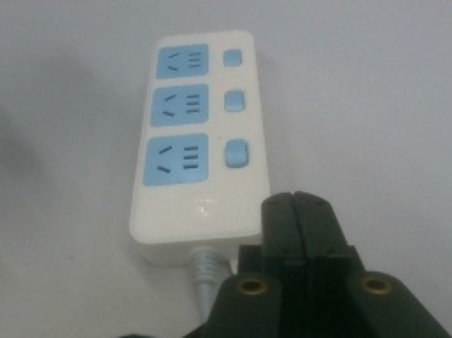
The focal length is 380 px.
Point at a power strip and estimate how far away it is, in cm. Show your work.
Pixel: (200, 190)
Edge pixels: (141, 148), (265, 148)
Apparent size = 265 - 141 = 124 px
Real size ≈ 6.9 cm
Distance = focal length × real size / apparent size = 380 × 6.9 / 124 = 21.1 cm
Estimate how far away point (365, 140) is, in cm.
24.6
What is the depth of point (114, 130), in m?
0.260
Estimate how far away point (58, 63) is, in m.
0.302
